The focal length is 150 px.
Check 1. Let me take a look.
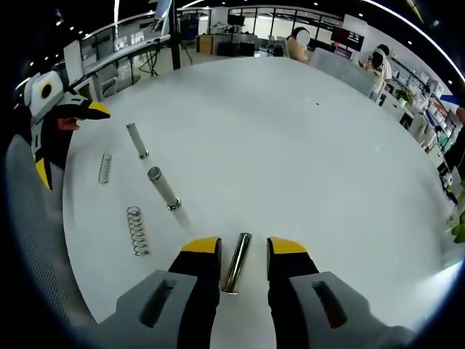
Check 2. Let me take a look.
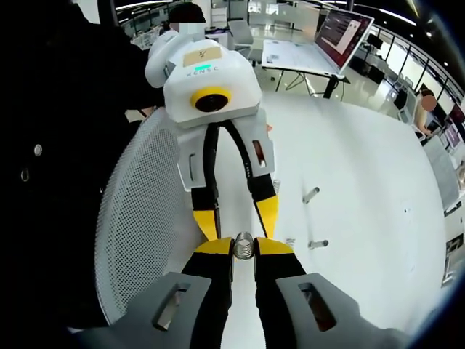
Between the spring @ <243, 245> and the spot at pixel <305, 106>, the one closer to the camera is the spring @ <243, 245>.
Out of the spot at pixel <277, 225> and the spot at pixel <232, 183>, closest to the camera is the spot at pixel <277, 225>.
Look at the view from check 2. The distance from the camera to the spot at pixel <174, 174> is 26 cm.
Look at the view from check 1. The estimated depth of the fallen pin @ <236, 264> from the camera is 11 cm.
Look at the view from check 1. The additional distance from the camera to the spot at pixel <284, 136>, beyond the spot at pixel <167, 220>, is 9 cm.
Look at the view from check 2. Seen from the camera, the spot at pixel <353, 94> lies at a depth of 202 cm.
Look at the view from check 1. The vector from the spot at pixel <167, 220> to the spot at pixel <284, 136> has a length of 20 cm.
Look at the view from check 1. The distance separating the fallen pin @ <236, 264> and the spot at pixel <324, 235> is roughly 10 cm.
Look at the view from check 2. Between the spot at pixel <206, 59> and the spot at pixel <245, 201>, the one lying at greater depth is the spot at pixel <245, 201>.
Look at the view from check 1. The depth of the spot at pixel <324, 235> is 14 cm.
